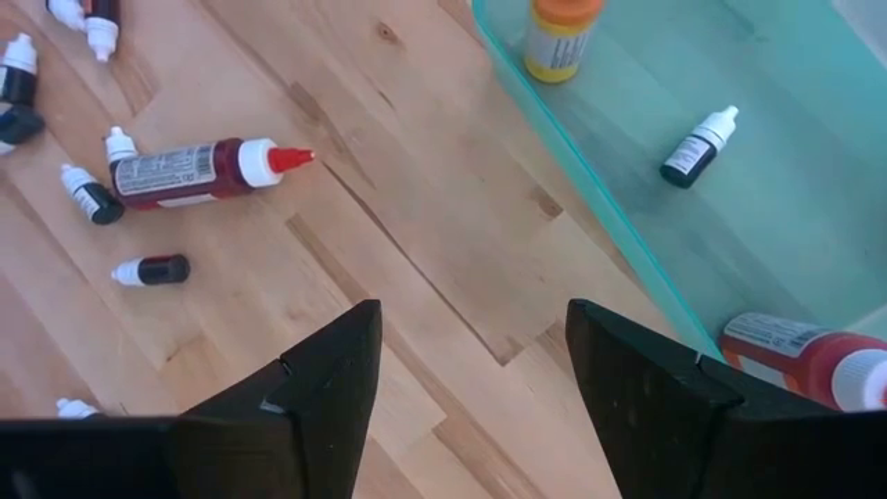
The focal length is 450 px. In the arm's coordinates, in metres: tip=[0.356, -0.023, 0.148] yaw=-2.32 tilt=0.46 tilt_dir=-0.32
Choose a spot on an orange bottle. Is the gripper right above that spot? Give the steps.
Orange bottle: pixel (556, 60)
Going straight down, the gripper lands at: (515, 295)
Offset right in the picture ≈ 0.024 m
Offset up in the picture ≈ 0.123 m
Picture right, in the arm's axes = (cos(yaw), sin(yaw)) = (cos(-2.32), sin(-2.32)) = (-0.681, -0.732)
Picture up, in the arm's axes = (-sin(yaw), cos(yaw)) = (0.732, -0.681)
Move = offset right × picture right + offset up × picture up = 0.024 × (-0.681, -0.732) + 0.123 × (0.732, -0.681) = (0.074, -0.101) m
Target = tip + move = (0.356, -0.023) + (0.074, -0.101) = (0.430, -0.124) m
Distance to move = √(0.074² + (-0.101)²) = 0.125 m
Lined up (within 0.02 m)? 0.125 ≥ 0.02, so no
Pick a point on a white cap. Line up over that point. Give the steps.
White cap: pixel (861, 372)
Going straight down, the gripper lands at: (515, 295)
Offset right in the picture ≈ 0.120 m
Offset up in the picture ≈ -0.021 m
Picture right, in the arm's axes = (cos(yaw), sin(yaw)) = (cos(-2.32), sin(-2.32)) = (-0.681, -0.732)
Picture up, in the arm's axes = (-sin(yaw), cos(yaw)) = (0.732, -0.681)
Move = offset right × picture right + offset up × picture up = 0.120 × (-0.681, -0.732) + (-0.021) × (0.732, -0.681) = (-0.097, -0.074) m
Target = tip + move = (0.356, -0.023) + (-0.097, -0.074) = (0.259, -0.097) m
Distance to move = √((-0.097)² + (-0.074)²) = 0.122 m
Lined up already (within 0.02 m)? 0.122 ≥ 0.02, so no
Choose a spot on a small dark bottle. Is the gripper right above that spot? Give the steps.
Small dark bottle: pixel (682, 168)
Going straight down, the gripper lands at: (515, 295)
Offset right in the picture ≈ 0.088 m
Offset up in the picture ≈ 0.068 m
Picture right, in the arm's axes = (cos(yaw), sin(yaw)) = (cos(-2.32), sin(-2.32)) = (-0.681, -0.732)
Picture up, in the arm's axes = (-sin(yaw), cos(yaw)) = (0.732, -0.681)
Move = offset right × picture right + offset up × picture up = 0.088 × (-0.681, -0.732) + 0.068 × (0.732, -0.681) = (-0.010, -0.111) m
Target = tip + move = (0.356, -0.023) + (-0.010, -0.111) = (0.346, -0.134) m
Distance to move = √((-0.010)² + (-0.111)²) = 0.111 m
Lined up (within 0.02 m)? 0.111 ≥ 0.02, so no
